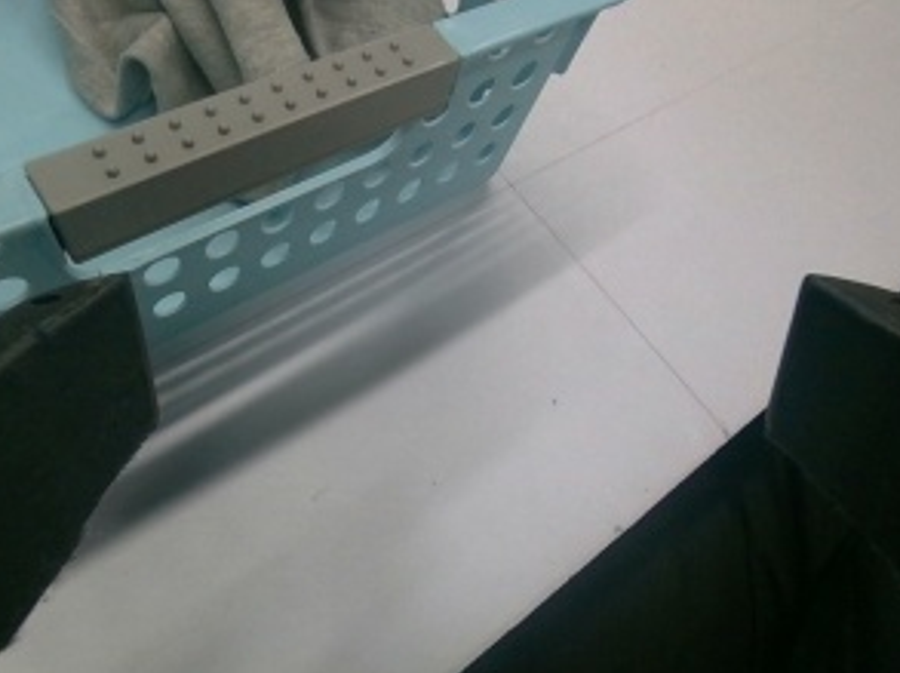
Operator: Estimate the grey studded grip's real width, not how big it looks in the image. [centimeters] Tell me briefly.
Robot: 1.6 centimeters wide.
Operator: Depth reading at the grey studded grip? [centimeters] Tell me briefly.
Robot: 10.8 centimeters.
